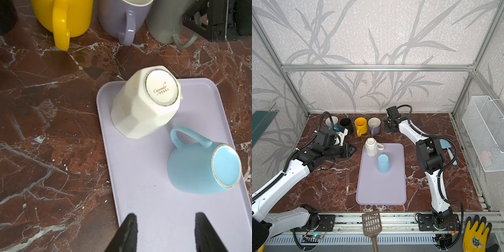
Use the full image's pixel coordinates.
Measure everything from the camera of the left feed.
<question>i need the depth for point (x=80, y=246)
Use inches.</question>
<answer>10.2</answer>
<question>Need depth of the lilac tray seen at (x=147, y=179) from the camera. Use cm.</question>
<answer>29.7</answer>
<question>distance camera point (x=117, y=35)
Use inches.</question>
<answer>13.0</answer>
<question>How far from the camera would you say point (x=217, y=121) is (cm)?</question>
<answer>36.1</answer>
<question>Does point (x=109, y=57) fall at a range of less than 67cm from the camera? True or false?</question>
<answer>True.</answer>
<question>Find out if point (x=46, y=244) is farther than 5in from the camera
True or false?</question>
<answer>True.</answer>
